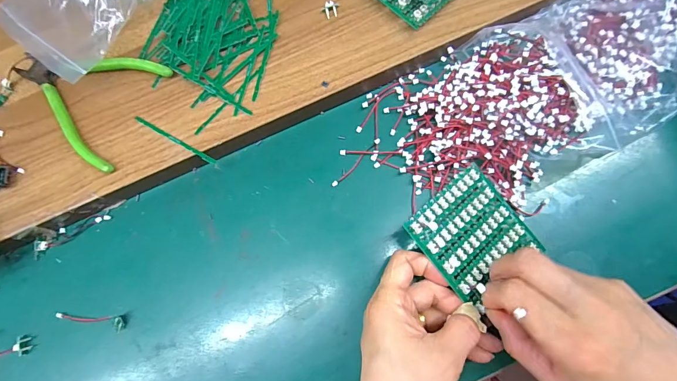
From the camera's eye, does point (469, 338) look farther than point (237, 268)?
No

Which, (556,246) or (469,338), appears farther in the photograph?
(556,246)

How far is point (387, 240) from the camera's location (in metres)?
0.304

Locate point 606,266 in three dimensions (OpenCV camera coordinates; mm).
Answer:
(206, 59, 287)

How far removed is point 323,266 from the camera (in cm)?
30.5

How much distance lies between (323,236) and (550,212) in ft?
0.609

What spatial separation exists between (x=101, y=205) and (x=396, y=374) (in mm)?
286

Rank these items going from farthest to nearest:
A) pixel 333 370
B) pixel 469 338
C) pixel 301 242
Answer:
pixel 301 242 > pixel 333 370 > pixel 469 338

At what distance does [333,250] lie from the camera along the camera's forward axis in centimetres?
30.7

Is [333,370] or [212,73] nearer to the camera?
[333,370]

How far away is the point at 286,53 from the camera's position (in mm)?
323

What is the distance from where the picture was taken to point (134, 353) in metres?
0.303

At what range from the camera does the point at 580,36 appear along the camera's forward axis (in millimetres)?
309

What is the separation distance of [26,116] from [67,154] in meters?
0.062

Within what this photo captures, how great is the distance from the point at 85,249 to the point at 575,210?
16.66 inches

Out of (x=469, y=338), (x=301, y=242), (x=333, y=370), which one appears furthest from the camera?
(x=301, y=242)

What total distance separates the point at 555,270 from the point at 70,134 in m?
0.382

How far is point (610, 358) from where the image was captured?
0.183 metres

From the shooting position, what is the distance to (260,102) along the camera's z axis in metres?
0.314

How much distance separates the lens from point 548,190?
305mm

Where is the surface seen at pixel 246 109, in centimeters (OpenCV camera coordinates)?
(-7.9, -6.9, 31.2)

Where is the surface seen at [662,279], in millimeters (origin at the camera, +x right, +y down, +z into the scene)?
(242, 66, 280)

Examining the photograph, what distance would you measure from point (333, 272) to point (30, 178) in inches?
11.01
